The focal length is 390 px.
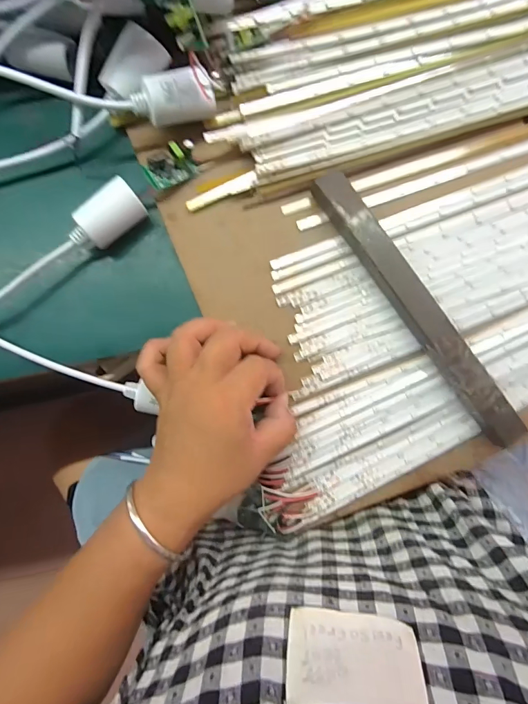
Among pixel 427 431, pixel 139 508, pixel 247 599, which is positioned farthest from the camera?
pixel 427 431

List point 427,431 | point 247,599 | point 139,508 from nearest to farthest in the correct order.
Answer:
1. point 247,599
2. point 139,508
3. point 427,431

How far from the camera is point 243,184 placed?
0.913 ft

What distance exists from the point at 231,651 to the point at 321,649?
0.04m

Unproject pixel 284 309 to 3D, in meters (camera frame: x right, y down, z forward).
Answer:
(0.014, -0.029, 0.279)

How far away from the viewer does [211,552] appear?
0.927 ft

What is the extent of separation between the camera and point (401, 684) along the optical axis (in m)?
0.15

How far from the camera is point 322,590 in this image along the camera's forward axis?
19.8 centimetres

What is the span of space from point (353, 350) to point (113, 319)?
17.6cm

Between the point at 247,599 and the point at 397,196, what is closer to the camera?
the point at 247,599

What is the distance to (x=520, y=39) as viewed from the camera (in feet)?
0.92

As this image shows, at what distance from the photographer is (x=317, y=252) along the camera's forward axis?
0.28 metres

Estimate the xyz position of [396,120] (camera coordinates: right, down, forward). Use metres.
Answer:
(0.091, -0.159, 0.281)

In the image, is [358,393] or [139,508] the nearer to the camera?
[139,508]

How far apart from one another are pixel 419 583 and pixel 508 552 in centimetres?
5.9

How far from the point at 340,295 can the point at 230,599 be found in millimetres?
204

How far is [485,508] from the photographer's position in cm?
33.1

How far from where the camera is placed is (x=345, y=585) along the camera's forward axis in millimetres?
204

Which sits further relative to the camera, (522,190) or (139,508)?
(522,190)

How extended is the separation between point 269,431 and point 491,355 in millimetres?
166

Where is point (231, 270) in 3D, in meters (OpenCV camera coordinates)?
(-0.024, -0.057, 0.281)

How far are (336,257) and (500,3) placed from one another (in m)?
0.20

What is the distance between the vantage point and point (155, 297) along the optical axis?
283mm
